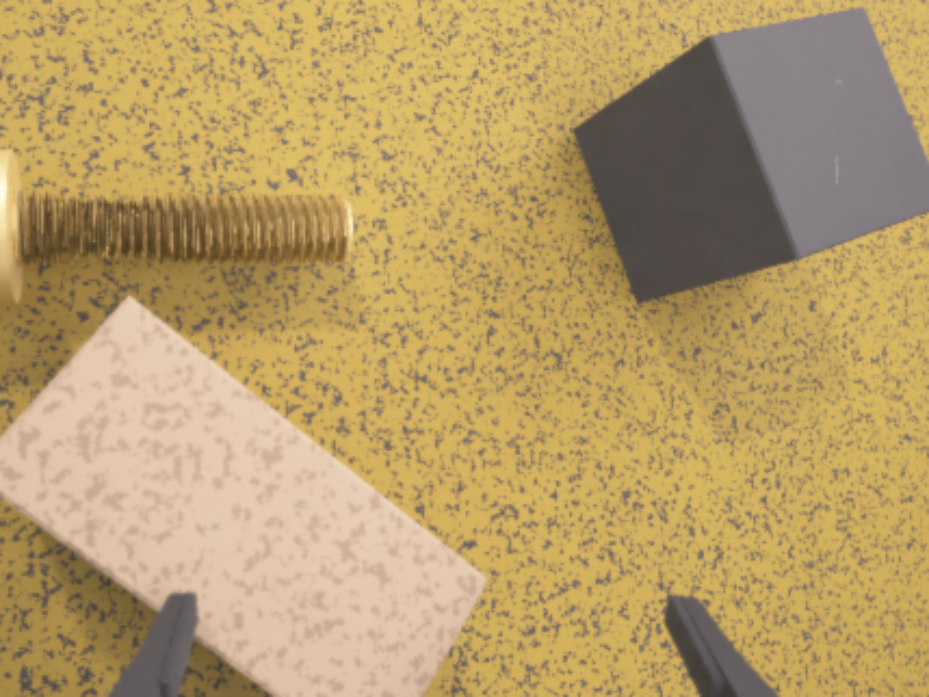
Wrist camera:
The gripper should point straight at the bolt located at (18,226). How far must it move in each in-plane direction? The move is 7.7 centimeters left and 4.4 centimeters up.
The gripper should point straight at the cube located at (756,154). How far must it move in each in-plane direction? The move is 7.7 centimeters right and 5.3 centimeters up.
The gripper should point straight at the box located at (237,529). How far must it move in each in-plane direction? The move is 3.1 centimeters left and 0.4 centimeters up.
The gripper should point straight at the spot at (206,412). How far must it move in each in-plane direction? The move is 3.6 centimeters left and 2.0 centimeters up.
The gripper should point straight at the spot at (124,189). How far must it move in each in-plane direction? The move is 6.6 centimeters left and 4.4 centimeters up.
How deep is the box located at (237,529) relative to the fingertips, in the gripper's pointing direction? 1.2 centimeters from the fingertips.
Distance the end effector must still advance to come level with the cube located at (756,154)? Approx. 7.9 centimeters.
